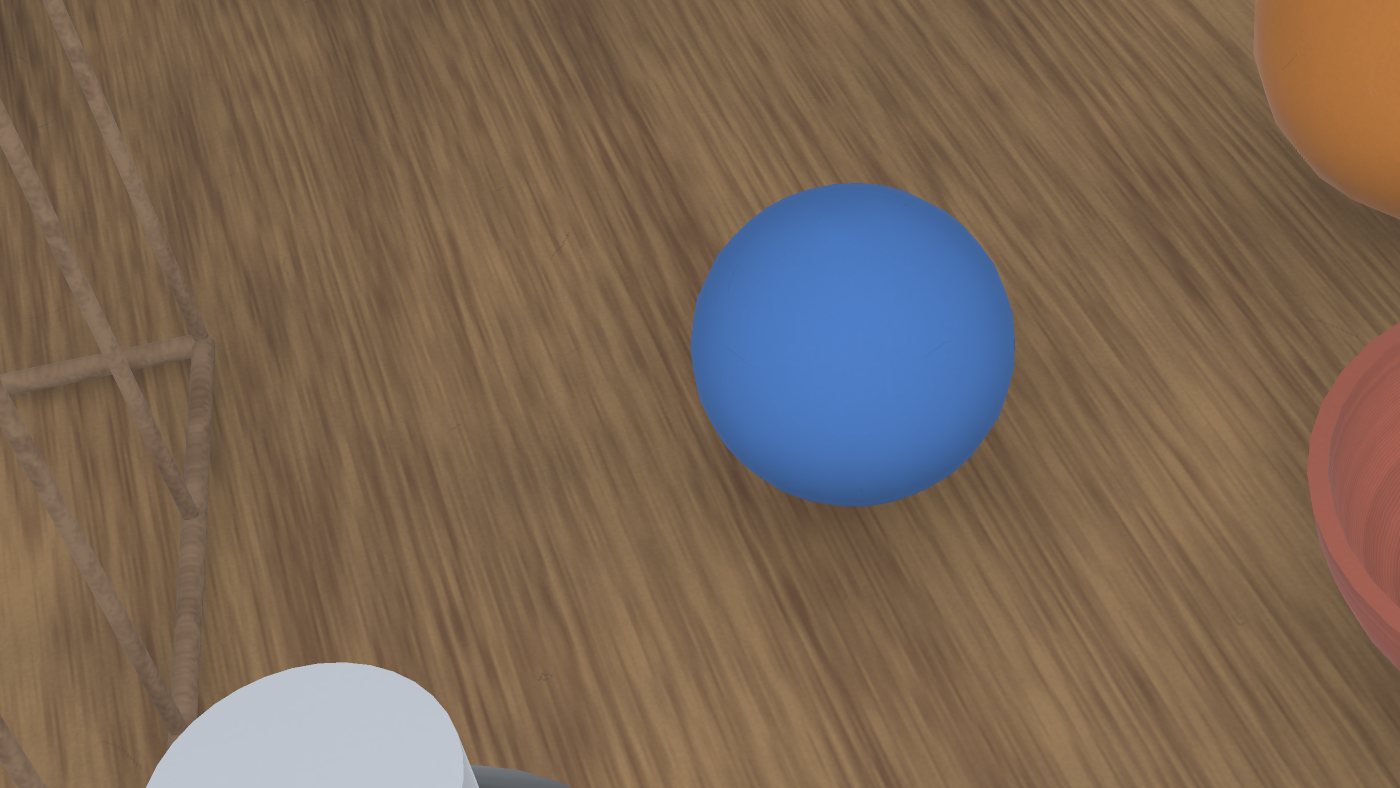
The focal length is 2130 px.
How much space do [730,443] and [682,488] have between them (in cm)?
3.0

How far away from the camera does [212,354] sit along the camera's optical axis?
423mm

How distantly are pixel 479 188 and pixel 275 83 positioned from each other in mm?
71

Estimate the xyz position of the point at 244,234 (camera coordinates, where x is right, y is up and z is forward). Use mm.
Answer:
(-98, 34, 456)

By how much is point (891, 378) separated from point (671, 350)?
8.2 centimetres

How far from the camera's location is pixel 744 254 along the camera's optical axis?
34.8 centimetres

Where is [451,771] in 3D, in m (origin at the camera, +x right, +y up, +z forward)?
(-0.022, -0.034, 0.189)

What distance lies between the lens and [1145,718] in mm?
332

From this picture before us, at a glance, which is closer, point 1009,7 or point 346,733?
point 346,733

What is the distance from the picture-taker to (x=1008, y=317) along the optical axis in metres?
0.353

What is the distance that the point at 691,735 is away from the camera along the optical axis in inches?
13.53

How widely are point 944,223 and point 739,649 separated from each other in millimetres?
78

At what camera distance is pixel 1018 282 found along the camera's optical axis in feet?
1.336

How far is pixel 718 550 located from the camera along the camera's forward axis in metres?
0.371

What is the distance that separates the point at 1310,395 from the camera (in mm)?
375

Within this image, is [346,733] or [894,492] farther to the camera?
[894,492]

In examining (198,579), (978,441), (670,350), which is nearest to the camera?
(978,441)
